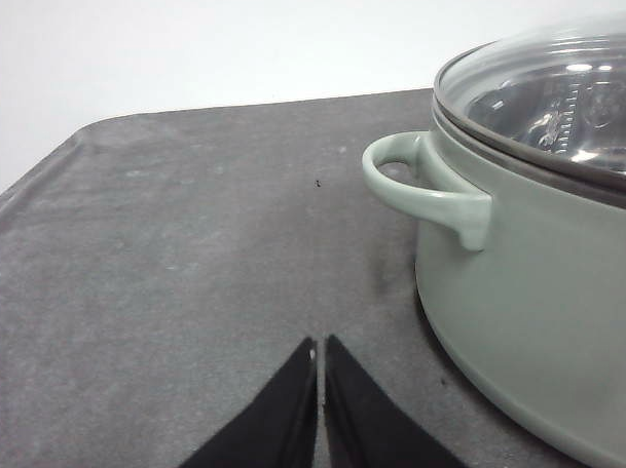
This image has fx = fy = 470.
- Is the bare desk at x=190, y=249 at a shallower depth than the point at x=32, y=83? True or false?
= True.
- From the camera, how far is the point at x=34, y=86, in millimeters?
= 720
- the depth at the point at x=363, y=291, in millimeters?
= 330
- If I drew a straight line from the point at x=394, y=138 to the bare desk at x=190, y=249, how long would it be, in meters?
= 0.233
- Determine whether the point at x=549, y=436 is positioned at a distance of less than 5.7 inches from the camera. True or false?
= False.
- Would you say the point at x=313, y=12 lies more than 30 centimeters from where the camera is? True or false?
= True.
